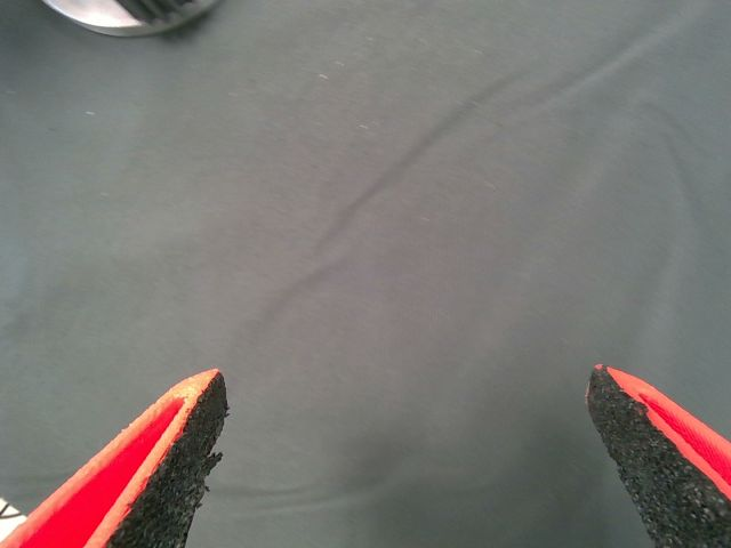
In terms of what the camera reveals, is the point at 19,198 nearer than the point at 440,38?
No

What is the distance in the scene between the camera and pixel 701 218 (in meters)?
0.18

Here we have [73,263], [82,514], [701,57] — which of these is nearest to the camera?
[82,514]

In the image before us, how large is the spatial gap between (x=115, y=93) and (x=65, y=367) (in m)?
0.14

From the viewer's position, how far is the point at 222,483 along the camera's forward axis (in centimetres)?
19.8

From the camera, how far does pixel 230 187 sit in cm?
20.3

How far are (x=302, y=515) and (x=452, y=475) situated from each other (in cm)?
6.9

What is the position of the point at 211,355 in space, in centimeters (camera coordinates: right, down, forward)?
(-7.1, 3.3, 20.1)

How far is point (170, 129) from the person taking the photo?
8.17 inches

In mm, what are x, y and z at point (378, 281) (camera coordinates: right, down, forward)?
(5, 0, 193)

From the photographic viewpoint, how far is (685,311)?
0.18m

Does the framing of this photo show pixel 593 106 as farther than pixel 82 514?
Yes

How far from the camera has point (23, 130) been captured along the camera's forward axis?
217 millimetres

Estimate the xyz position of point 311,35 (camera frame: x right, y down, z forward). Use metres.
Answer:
(-0.026, -0.114, 0.202)

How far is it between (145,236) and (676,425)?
8.30 inches

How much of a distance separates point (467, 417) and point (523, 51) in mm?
160

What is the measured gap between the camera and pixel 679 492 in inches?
2.81

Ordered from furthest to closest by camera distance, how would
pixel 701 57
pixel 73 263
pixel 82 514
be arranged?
pixel 73 263 > pixel 701 57 > pixel 82 514

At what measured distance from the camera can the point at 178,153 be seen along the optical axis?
20.7cm

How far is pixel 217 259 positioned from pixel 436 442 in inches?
5.00

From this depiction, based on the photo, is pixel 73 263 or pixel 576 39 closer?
pixel 576 39

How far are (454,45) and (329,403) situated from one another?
168 millimetres

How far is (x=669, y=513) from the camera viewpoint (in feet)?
0.24
